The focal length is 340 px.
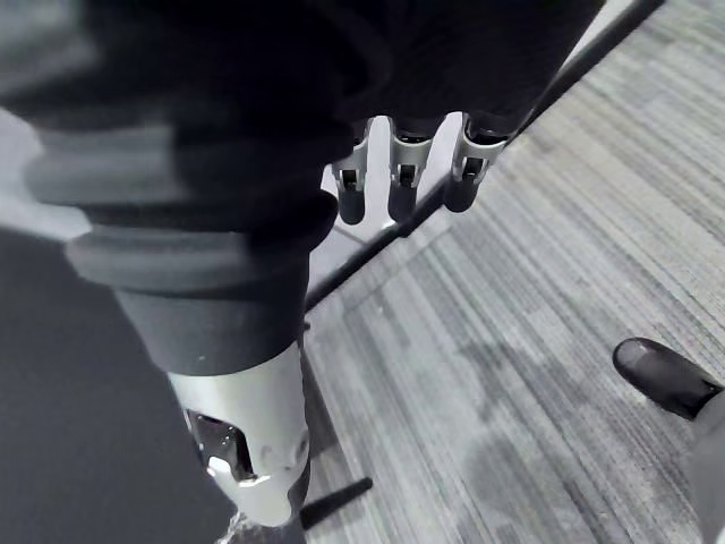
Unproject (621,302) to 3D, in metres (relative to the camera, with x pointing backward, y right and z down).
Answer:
(-0.516, 0.404, 0.027)

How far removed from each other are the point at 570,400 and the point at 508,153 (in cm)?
46.0

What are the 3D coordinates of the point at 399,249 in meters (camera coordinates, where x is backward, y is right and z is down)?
(-0.757, 0.100, -0.077)

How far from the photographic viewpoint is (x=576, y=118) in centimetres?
61.5

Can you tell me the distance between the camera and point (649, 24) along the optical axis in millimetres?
578

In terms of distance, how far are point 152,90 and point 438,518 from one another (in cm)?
70.7

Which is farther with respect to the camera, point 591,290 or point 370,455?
point 370,455

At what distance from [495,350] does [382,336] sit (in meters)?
0.229

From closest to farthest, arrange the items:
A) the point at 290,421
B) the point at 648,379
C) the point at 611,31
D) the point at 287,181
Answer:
the point at 287,181, the point at 290,421, the point at 648,379, the point at 611,31

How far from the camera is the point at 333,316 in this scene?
81.9cm

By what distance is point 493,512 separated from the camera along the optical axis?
1.770ft

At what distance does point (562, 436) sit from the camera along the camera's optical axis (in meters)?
0.515

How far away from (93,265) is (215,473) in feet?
0.163

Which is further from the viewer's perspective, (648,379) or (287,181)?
(648,379)

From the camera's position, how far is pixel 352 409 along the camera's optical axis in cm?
72.8

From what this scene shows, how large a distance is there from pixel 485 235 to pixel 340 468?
1.826ft

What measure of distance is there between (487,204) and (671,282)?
308mm

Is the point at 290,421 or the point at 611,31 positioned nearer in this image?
the point at 290,421

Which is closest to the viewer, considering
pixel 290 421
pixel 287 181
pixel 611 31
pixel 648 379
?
pixel 287 181

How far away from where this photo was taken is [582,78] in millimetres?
624

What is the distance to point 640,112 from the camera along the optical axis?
0.561 metres

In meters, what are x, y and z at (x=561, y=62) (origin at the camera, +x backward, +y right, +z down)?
(-0.064, 0.039, -0.041)

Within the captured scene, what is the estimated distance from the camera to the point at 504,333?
59.5 cm
